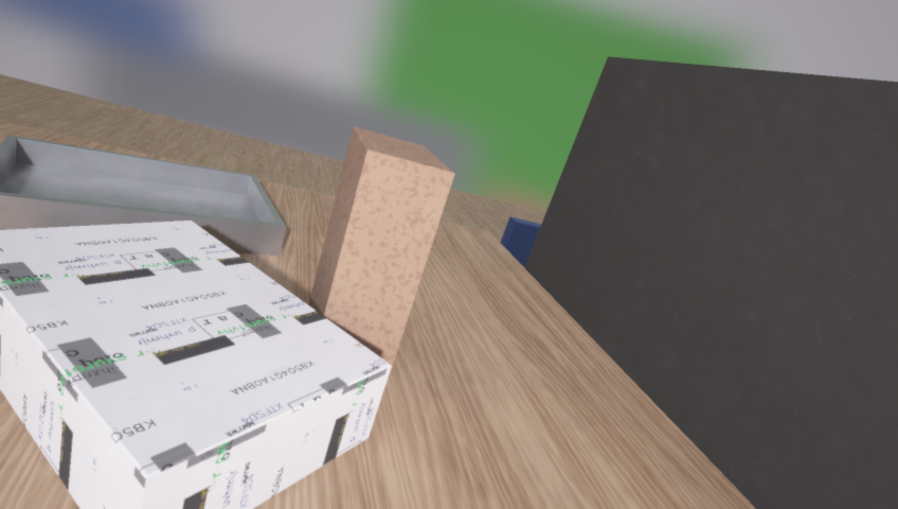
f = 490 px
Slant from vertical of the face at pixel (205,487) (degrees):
0
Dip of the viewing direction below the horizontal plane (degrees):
18
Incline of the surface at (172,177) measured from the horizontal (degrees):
90
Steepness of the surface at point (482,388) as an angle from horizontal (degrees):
0
